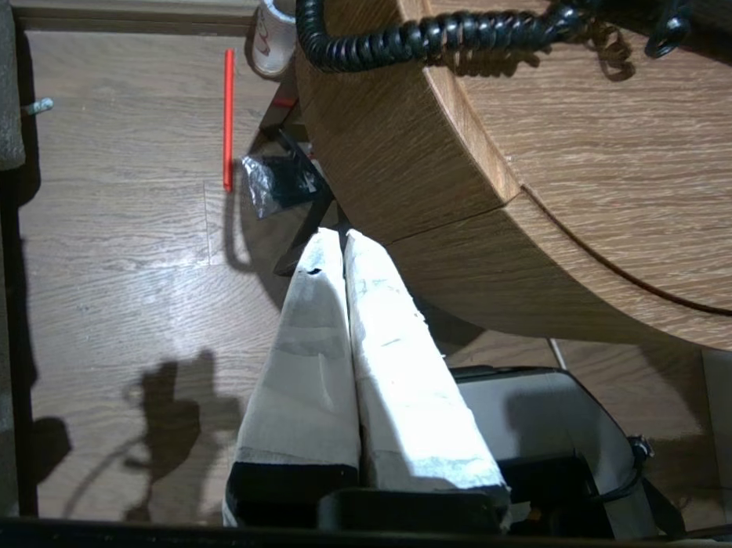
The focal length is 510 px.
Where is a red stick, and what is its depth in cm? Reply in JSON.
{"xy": [227, 92], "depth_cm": 83.4}
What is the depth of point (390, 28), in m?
0.22
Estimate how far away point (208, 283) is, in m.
0.80
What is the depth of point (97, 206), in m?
0.77
